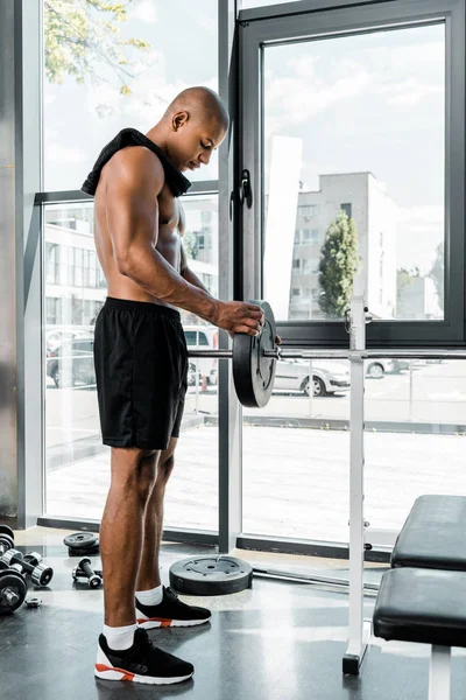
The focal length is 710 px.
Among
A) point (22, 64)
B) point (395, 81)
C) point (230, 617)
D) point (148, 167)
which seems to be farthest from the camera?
point (22, 64)

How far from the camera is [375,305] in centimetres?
266

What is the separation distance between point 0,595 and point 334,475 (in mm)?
1317

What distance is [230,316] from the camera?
185cm

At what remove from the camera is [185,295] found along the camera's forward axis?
1790 mm

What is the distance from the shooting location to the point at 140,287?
182cm

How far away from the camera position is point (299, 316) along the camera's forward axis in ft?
9.09

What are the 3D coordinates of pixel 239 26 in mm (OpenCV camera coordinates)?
(25, -1278, 2799)

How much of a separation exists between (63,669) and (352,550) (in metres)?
0.82

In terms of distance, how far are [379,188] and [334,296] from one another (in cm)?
43

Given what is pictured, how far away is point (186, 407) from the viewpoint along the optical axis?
3.03 m

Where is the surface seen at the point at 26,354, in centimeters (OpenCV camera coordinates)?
(-91, 2, 312)

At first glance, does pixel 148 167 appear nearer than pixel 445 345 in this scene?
Yes

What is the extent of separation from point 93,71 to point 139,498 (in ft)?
6.87

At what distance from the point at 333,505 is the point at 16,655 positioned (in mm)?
1347

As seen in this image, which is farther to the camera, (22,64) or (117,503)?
(22,64)

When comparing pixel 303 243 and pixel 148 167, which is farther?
pixel 303 243

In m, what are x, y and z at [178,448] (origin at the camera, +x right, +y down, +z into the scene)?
(-0.23, 0.42, 3.04)

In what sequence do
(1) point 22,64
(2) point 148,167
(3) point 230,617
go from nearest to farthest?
(2) point 148,167
(3) point 230,617
(1) point 22,64

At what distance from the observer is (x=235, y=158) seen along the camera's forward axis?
111 inches

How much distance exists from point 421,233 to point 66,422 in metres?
1.76

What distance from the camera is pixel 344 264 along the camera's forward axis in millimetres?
2717

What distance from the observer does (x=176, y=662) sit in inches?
70.4
